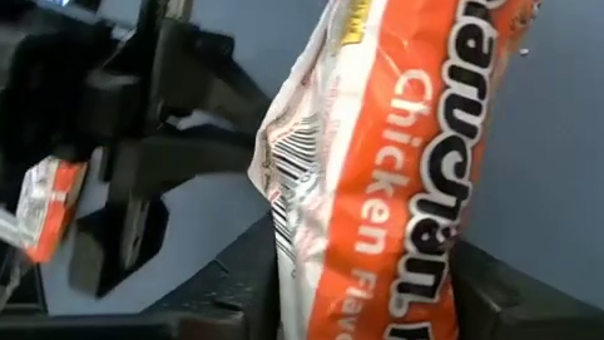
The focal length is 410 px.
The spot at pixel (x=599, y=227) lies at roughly 10.7 cm from the camera.
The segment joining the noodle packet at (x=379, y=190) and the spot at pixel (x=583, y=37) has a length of 9.9 cm.
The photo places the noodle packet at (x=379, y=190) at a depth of 6.6 cm.
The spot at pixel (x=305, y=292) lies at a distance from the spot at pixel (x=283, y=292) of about 0.7 cm.
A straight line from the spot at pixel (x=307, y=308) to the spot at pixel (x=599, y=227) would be 8.8 cm long.
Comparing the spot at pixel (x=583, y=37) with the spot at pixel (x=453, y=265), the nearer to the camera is the spot at pixel (x=453, y=265).
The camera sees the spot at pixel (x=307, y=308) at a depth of 6.9 cm.
